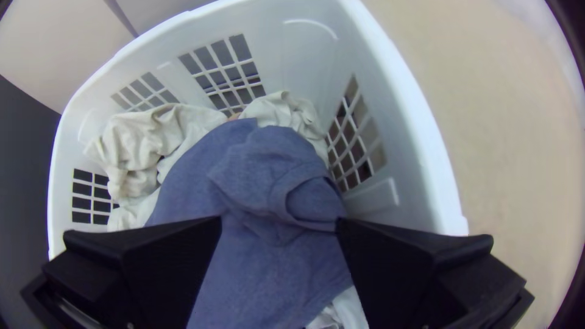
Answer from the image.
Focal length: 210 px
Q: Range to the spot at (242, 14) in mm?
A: Depth: 162 mm.
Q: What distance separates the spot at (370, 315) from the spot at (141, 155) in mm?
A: I'd say 297 mm.
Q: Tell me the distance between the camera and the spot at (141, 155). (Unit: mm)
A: The spot at (141, 155) sits about 243 mm away.
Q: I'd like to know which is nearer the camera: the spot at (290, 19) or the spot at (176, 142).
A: The spot at (290, 19) is the nearer one.
